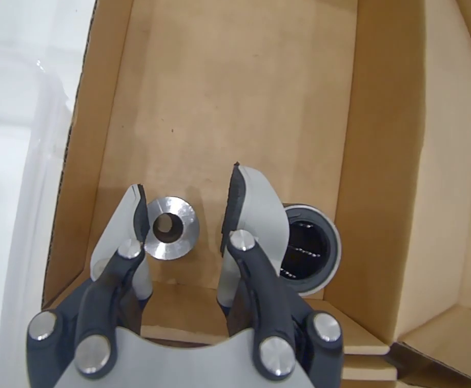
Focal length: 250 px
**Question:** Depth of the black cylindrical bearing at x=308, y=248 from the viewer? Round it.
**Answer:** 6 in

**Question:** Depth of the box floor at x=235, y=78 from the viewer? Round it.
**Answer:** 8 in

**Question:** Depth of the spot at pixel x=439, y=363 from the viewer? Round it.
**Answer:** 6 in

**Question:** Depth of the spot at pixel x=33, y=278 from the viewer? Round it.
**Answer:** 7 in

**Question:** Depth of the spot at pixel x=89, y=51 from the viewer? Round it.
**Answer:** 5 in

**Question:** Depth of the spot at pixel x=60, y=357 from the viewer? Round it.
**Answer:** 2 in

